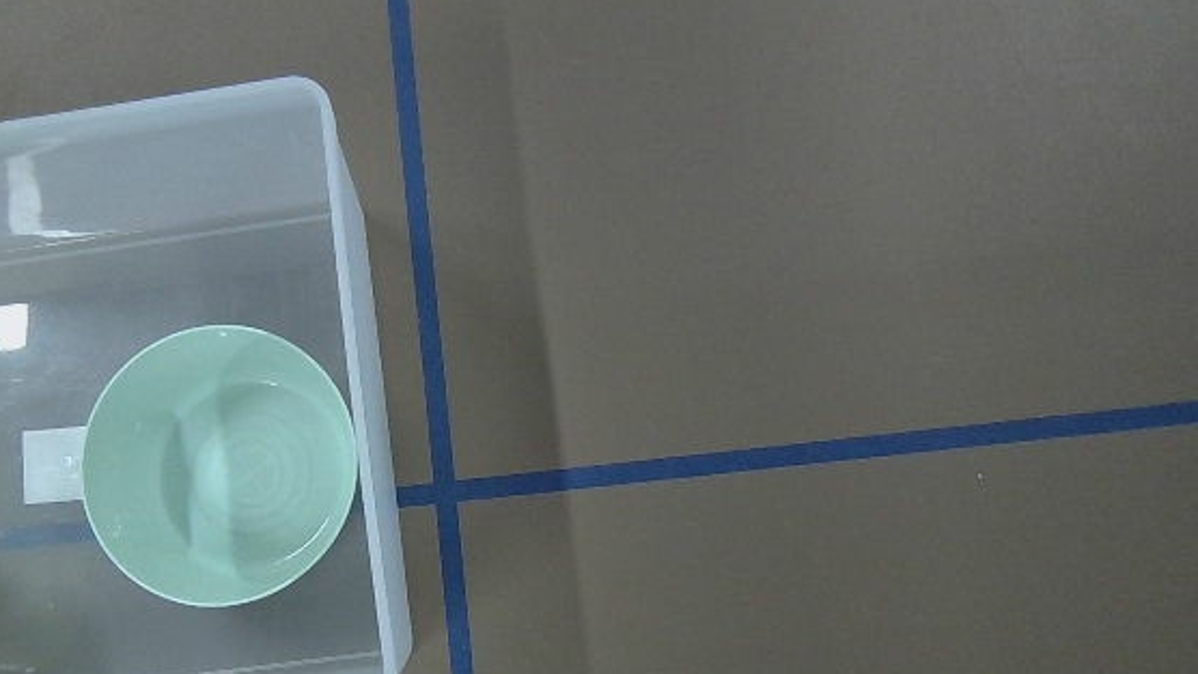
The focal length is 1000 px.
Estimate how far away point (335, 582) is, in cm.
46.5
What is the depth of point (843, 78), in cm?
47.2
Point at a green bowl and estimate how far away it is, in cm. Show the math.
Pixel: (218, 451)
Opposite edges: (219, 326), (219, 606)
Size in pixels = 606 − 326 = 280 px
Actual size ≈ 12.3 cm
Distance from the camera = focal length × actual size / size in pixels = 1000 × 12.3 / 280 = 43.9 cm
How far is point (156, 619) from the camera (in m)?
0.469
